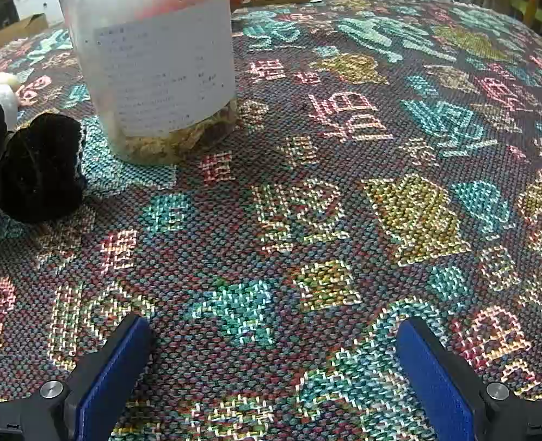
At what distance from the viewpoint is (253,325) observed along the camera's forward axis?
11.8 centimetres

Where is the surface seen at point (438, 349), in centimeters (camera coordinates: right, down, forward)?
(5.0, 3.8, 8.6)

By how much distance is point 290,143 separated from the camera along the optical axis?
18.1 centimetres

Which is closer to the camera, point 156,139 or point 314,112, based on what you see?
point 156,139

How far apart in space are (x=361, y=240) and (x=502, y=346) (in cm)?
7.8

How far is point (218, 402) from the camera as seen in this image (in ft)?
0.33

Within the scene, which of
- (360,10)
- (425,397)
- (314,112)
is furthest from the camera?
(360,10)

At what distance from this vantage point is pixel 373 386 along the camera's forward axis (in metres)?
0.10

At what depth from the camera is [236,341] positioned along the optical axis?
114 mm

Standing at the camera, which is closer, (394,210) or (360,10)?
(394,210)

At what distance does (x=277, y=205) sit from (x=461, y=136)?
0.444 ft

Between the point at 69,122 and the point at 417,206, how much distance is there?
17.1 centimetres

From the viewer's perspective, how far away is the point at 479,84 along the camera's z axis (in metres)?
0.24

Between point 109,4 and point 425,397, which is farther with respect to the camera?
point 109,4

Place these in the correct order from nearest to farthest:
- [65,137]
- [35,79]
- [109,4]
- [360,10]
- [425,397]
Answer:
1. [425,397]
2. [109,4]
3. [65,137]
4. [35,79]
5. [360,10]

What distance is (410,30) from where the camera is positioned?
1.036 feet

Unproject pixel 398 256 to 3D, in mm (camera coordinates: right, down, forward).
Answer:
(54, 15, 135)

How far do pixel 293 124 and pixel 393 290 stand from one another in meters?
0.11

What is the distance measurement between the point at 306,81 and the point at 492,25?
17.68 inches

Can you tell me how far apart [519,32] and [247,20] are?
1.618ft

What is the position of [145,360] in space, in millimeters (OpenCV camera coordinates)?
(-43, 48, 103)

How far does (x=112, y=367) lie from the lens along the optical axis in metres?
0.08

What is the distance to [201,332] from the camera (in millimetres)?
116
